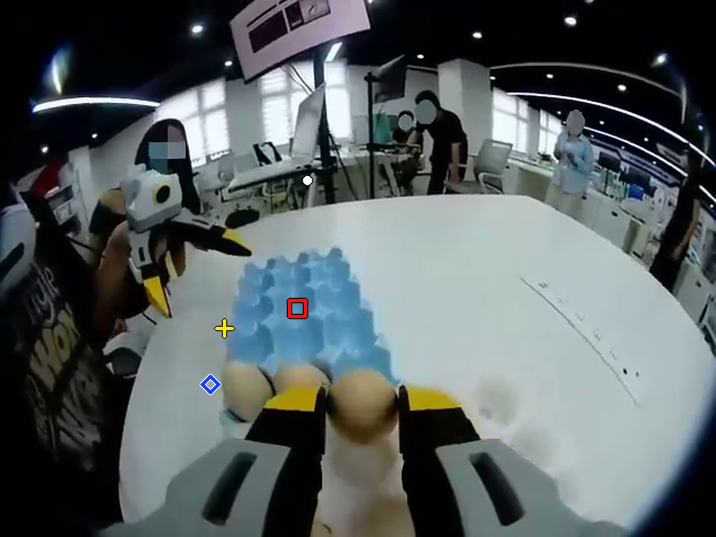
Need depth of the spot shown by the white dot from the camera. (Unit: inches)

That's 80.6 in.

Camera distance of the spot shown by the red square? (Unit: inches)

I'd say 9.5 in.

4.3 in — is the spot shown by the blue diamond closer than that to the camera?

nope

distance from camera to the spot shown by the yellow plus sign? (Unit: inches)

I'd estimate 9.9 in.

